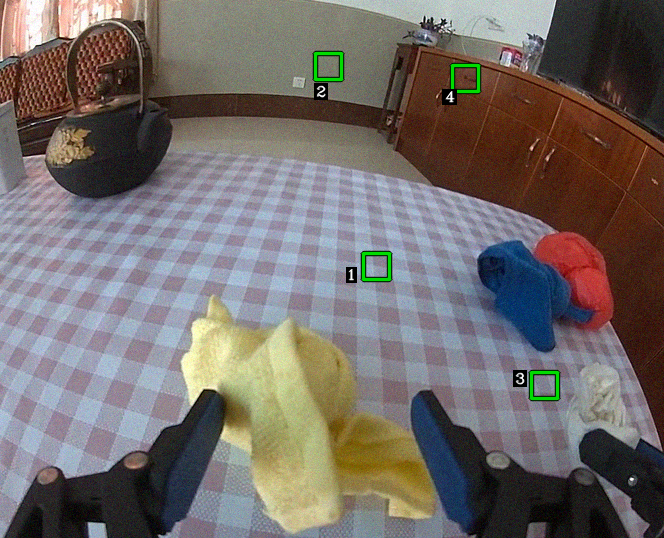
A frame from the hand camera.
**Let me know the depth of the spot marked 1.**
249 millimetres.

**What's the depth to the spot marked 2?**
2093 millimetres.

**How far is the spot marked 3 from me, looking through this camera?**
182 millimetres.

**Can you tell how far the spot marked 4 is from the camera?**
1320 millimetres.

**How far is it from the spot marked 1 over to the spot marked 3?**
155 millimetres.

